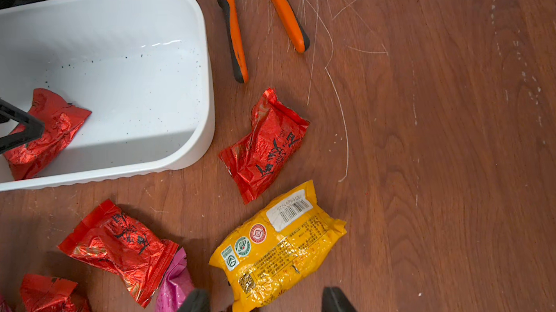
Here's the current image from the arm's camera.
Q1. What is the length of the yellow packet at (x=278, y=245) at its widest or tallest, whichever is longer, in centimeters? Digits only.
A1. 10.0

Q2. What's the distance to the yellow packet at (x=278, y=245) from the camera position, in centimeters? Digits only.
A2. 22.2

